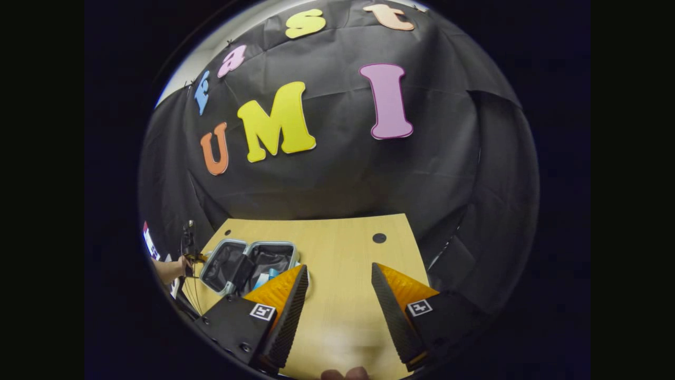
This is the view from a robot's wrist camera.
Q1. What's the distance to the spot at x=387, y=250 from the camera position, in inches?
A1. 23.5

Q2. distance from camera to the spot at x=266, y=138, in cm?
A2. 62.5

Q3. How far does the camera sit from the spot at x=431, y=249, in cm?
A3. 93.6

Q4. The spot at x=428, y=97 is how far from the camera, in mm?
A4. 464

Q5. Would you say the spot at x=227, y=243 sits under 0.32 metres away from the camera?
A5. no

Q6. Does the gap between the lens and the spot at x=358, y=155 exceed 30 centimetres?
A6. yes

